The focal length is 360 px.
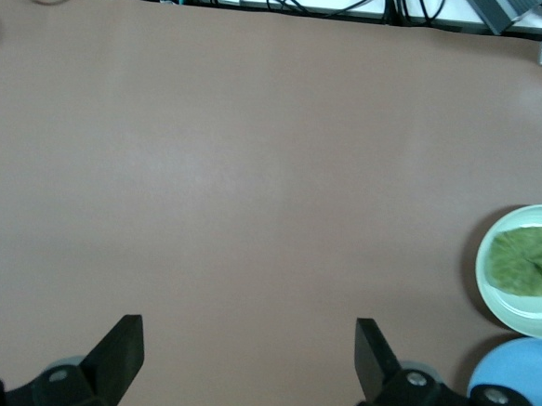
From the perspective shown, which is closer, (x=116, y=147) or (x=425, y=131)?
(x=425, y=131)

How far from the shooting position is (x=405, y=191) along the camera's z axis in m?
0.580

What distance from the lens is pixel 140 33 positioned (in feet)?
2.066

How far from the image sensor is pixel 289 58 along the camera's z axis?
0.604 metres

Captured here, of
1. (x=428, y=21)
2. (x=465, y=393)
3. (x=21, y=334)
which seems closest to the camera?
(x=465, y=393)

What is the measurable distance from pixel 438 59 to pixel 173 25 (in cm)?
45.3

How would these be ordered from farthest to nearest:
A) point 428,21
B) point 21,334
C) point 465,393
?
point 21,334
point 428,21
point 465,393

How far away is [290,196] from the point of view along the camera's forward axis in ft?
1.957

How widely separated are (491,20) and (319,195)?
389 millimetres

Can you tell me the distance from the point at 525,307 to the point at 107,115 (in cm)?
75.1

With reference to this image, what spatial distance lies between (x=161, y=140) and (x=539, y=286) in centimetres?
64.6

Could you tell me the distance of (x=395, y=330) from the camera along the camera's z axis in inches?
22.61

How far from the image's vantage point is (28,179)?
640 mm

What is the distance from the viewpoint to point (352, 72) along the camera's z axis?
59.4 cm

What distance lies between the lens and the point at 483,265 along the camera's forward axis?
1.811 ft

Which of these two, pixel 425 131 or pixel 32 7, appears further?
pixel 32 7

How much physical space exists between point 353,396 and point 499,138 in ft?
1.555

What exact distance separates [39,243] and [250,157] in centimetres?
40.4

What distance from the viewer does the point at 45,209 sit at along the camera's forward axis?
2.083ft

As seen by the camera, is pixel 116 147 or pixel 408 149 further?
pixel 116 147

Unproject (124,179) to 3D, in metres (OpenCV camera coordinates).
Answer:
(-0.255, -0.040, 0.623)

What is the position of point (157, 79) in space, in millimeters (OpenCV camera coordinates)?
(-198, -216, 624)

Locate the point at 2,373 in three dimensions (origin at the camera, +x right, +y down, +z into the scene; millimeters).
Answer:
(-470, 299, 631)
